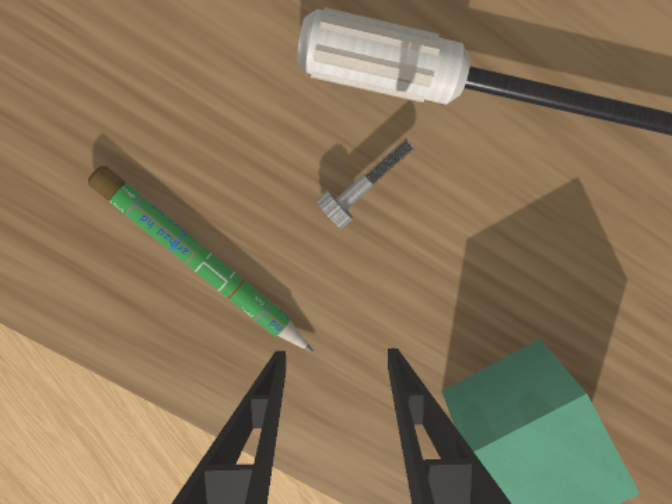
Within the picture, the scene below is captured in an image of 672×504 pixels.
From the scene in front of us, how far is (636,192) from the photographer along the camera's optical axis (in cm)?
19.2

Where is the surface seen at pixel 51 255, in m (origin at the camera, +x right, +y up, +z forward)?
(-0.093, -0.001, 0.195)

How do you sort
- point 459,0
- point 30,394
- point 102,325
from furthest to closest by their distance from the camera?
point 30,394
point 102,325
point 459,0

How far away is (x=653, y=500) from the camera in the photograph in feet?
0.730

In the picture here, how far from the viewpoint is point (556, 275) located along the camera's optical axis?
199mm

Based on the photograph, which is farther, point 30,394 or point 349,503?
point 30,394

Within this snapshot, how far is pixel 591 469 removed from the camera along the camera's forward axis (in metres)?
0.174

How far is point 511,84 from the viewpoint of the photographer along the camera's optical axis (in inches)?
6.71

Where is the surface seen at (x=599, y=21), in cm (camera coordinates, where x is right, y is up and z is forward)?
(8.0, 7.0, 17.8)

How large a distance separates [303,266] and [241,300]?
23 mm

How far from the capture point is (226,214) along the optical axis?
0.632 feet

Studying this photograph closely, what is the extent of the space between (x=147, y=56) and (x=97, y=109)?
23mm

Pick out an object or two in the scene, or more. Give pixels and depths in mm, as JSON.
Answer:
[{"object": "pen", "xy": [195, 255], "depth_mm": 188}, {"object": "block", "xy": [538, 431], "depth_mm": 170}, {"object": "bolt", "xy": [360, 186], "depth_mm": 182}, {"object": "screwdriver", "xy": [448, 72], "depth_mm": 164}]

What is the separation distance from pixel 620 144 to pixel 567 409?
3.36 inches

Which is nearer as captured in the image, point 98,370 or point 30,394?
point 98,370

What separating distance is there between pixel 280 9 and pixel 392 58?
0.130 feet

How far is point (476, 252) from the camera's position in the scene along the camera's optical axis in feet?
0.645

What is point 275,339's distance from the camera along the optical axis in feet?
0.669
